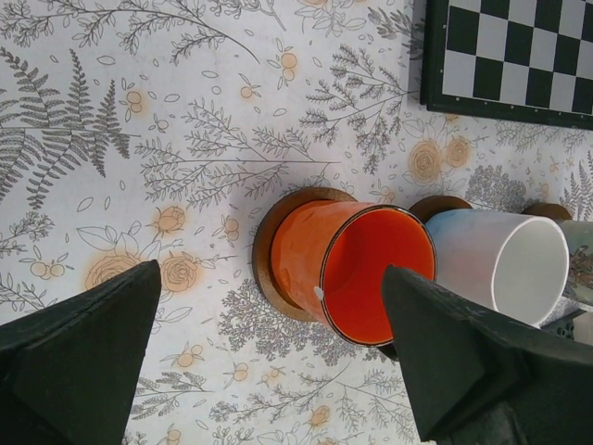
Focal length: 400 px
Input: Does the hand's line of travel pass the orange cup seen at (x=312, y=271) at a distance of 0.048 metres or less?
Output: No.
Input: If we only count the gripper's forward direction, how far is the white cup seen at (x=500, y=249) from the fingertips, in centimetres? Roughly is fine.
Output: ~8 centimetres.
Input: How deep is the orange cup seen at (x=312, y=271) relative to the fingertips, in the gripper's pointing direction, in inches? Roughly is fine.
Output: ~2 inches.
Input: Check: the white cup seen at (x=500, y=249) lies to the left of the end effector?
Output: No.
